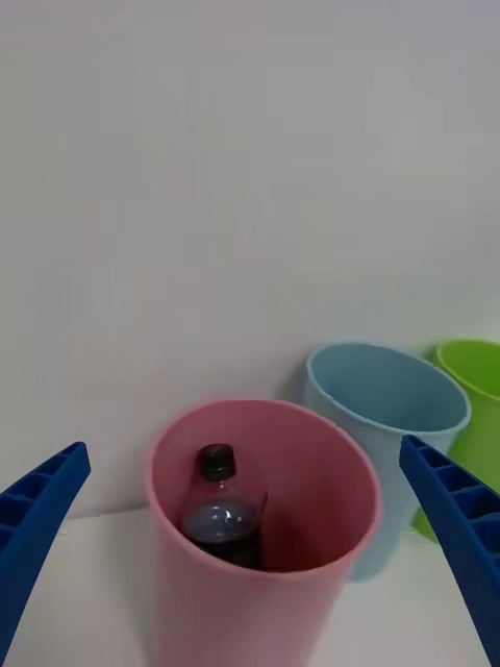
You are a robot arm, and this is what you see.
1. Roughly how far is the point at (443, 309) from the PET bottle seen at (222, 508) in the actual scene?
My estimate is 14.2 inches.
2. The PET bottle seen at (222, 508): less than 7 inches from camera? Yes or no?
no
3. Which is more close to camera, the point at (196, 351) or the point at (459, 298)?
The point at (196, 351), by the look of it.
4. Measured from the camera, is the point at (467, 128) farther than the point at (301, 75)? Yes or no?
yes
5. Does the camera see the point at (215, 381) at a greater distance than the point at (128, 216)? Yes or no?
yes
6. The point at (459, 298) and the point at (301, 75): distance?
Roughly 12.8 inches.
7. depth from camera for the point at (443, 309)
It's about 19.9 inches away.
